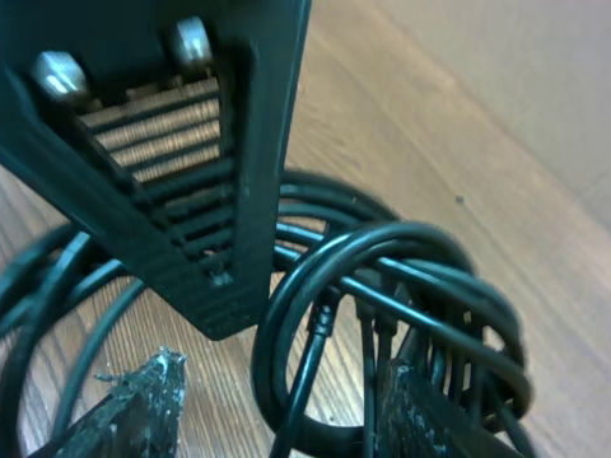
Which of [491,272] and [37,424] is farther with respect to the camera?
[491,272]

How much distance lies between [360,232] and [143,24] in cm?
6.2

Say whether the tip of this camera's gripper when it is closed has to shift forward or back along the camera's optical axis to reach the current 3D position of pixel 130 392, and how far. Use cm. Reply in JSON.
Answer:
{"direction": "back", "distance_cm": 2.4}

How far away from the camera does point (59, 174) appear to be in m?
0.07

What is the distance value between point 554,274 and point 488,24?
350 millimetres

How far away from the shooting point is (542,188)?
507mm

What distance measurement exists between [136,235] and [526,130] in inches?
23.11

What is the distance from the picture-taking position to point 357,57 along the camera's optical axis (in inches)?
23.42

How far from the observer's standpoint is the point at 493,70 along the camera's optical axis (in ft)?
1.88

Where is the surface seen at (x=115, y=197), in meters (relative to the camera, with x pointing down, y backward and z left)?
(-0.006, -0.074, 0.035)

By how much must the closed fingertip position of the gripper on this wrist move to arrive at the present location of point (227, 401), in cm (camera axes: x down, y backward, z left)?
(8.1, -18.0, 4.8)

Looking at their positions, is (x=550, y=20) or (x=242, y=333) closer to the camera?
(x=242, y=333)

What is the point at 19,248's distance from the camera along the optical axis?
0.991ft

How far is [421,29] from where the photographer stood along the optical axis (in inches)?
25.95

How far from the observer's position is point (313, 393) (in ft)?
0.96

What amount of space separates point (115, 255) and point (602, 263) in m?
0.51

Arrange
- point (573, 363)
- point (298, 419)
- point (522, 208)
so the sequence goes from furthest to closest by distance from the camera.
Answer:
point (522, 208), point (573, 363), point (298, 419)

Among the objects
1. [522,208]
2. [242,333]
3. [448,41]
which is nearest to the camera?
[242,333]

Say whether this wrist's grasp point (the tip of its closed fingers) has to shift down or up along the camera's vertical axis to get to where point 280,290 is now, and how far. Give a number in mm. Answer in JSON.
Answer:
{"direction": "up", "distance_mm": 20}

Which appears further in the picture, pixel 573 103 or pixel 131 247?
pixel 573 103

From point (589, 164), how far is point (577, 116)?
0.06 metres

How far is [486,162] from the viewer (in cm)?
51.2

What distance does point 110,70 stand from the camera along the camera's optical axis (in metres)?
0.06

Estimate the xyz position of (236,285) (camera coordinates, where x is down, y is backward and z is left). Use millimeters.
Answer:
(13, -93, 16)

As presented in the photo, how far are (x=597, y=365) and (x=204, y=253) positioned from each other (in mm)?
409

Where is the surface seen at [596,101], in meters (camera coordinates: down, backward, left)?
(-0.144, -0.475, -0.327)

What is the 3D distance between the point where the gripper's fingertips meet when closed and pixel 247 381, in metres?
0.21
